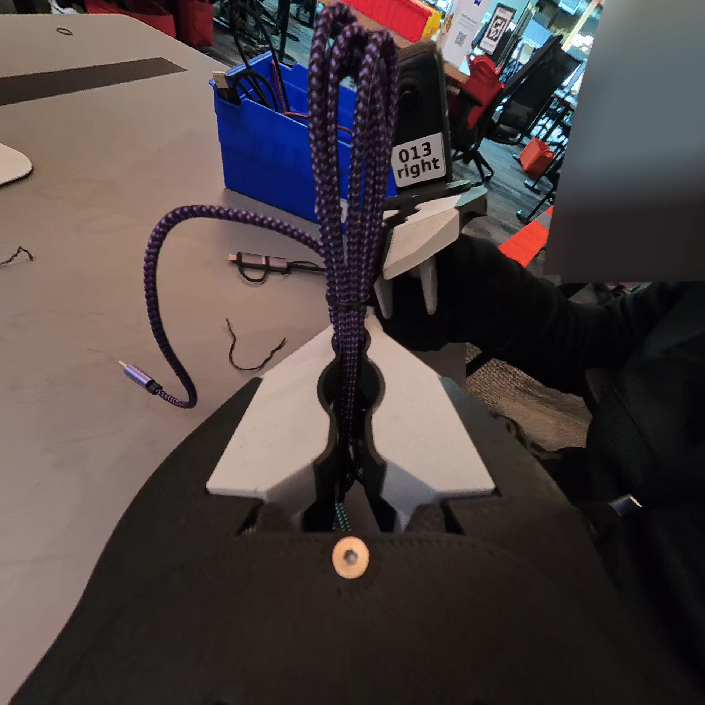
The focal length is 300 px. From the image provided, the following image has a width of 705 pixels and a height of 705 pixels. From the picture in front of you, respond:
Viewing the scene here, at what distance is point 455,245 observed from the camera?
0.739ft

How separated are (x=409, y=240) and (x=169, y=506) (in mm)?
127

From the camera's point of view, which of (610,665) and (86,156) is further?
(86,156)

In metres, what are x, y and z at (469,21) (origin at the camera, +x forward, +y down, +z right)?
(1.238, -1.386, 0.488)

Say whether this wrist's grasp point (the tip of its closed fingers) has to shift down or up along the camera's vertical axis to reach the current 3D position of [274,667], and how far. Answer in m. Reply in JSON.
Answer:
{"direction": "down", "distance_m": 0.057}

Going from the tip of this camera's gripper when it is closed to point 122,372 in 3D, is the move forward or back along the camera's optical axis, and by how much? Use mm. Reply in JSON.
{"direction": "forward", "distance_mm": 56}

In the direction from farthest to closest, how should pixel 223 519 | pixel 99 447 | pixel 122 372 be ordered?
pixel 122 372 > pixel 99 447 > pixel 223 519

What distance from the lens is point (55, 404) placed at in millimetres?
185

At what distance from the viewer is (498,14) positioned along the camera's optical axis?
2.650 meters

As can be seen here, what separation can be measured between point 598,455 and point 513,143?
141.50 inches

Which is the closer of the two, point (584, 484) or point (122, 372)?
point (122, 372)

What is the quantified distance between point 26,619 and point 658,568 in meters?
0.325

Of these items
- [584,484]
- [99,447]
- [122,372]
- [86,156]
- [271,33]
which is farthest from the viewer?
[271,33]

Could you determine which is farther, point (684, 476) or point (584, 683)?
point (684, 476)

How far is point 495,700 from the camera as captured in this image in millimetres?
36

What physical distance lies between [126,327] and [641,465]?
0.397 meters

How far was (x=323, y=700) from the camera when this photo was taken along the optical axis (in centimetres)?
3.6

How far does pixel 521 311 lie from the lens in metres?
0.289

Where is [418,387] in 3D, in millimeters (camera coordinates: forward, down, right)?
(91, 11, 20)

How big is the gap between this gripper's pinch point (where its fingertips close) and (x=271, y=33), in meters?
4.816

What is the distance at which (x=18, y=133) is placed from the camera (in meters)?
0.303

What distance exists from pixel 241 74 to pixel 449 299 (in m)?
0.282

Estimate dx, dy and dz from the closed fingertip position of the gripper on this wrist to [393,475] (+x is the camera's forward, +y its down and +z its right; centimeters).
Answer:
(-8.4, 4.4, 0.9)

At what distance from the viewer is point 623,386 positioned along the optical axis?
0.861 ft

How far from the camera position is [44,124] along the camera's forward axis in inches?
12.70

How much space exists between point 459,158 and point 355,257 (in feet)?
11.759

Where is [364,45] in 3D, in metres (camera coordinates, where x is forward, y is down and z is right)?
(0.069, -0.072, 0.003)
